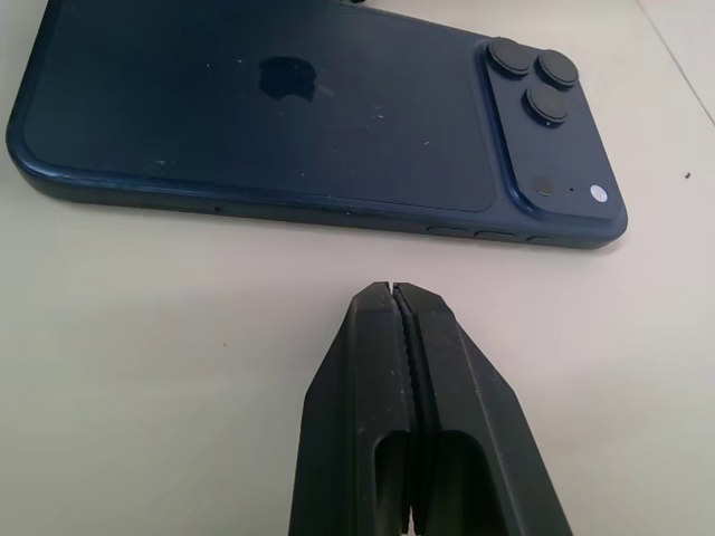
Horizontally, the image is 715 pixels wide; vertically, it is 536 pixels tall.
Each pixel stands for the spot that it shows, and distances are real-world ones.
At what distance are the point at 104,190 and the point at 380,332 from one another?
0.219 ft

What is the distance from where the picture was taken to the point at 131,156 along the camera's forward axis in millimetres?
96

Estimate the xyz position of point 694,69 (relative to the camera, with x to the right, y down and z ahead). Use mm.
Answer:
(156, -90, 199)

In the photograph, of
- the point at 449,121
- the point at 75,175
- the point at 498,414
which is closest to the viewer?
the point at 498,414

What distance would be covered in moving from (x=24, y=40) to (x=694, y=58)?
26.0 cm

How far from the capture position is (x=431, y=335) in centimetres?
7.0

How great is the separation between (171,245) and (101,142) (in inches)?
1.05

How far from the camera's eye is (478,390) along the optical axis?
0.063 m

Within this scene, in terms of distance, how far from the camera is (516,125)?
5.30 inches

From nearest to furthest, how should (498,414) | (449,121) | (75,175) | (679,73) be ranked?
(498,414) → (75,175) → (449,121) → (679,73)

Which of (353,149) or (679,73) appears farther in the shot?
(679,73)

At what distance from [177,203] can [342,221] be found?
0.038 m

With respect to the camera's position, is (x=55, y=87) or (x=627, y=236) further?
(x=627, y=236)

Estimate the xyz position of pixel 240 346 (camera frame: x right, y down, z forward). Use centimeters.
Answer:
(-2.3, 1.6, 9.0)

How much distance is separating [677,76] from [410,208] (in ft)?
0.551

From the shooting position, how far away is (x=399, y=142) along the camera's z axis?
11.9 cm

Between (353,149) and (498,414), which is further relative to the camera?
(353,149)

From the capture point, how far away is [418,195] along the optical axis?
0.372 feet

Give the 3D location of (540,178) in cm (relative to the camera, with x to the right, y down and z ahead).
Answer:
(5.5, -2.6, 12.8)

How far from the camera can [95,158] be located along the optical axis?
3.68 inches

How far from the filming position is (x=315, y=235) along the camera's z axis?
10.8 cm

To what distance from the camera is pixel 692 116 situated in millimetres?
183

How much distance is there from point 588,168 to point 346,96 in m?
0.078
